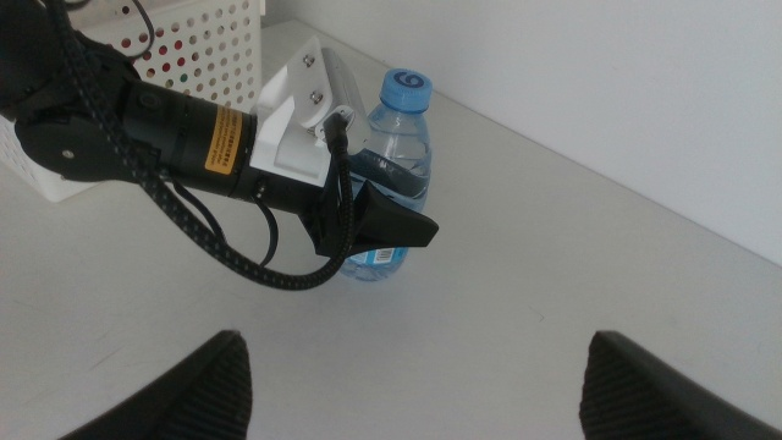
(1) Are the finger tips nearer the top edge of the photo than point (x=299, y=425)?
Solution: yes
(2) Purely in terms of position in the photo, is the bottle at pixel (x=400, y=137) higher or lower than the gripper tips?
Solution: higher
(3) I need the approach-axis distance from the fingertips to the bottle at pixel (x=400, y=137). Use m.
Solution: 0.248 metres
